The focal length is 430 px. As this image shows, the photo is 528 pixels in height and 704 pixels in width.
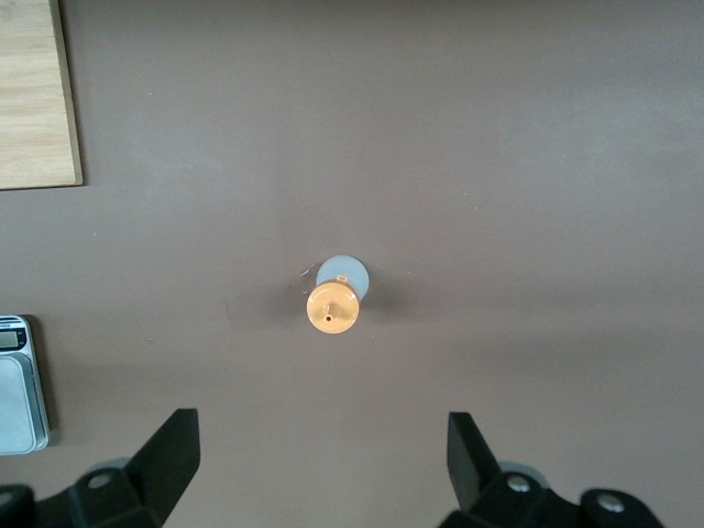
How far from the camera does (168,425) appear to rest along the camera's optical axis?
0.13 metres

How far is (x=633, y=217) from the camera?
1.840ft

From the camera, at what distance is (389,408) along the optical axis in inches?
24.08

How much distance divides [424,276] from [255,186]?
0.26 m

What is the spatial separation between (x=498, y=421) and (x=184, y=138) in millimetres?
589

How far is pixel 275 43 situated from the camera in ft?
1.79

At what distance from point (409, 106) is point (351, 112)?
2.99 inches

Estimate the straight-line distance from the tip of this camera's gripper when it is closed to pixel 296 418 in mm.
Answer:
488

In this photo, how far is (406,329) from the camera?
1.947 ft

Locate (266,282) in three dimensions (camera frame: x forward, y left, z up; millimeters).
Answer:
(590, 122, -23)

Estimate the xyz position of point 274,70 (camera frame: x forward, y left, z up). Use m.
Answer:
(0.549, 0.104, 0.253)

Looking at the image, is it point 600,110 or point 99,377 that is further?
point 99,377

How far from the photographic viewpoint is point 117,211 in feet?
1.91

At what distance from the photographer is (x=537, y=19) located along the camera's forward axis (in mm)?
530

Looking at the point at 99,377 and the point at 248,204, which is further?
the point at 99,377

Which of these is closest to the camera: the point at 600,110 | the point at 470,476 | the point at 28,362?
the point at 470,476

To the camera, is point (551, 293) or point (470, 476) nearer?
point (470, 476)

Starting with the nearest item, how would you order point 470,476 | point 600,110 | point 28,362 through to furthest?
point 470,476 < point 600,110 < point 28,362

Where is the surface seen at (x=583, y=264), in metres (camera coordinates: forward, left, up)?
(0.572, -0.309, 0.002)

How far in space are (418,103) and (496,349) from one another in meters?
0.35

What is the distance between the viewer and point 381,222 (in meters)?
0.57

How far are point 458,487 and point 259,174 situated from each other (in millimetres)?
504

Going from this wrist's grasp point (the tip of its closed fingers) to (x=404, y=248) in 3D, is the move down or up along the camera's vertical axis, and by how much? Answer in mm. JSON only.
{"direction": "up", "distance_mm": 84}

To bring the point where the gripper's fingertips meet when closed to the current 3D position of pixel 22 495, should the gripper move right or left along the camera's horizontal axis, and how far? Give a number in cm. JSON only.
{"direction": "left", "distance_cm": 7.2}

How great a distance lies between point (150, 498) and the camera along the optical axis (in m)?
0.12

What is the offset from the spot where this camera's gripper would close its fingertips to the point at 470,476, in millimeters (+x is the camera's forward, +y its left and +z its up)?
(-45, -43, 0)

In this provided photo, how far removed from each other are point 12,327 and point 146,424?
0.23 m
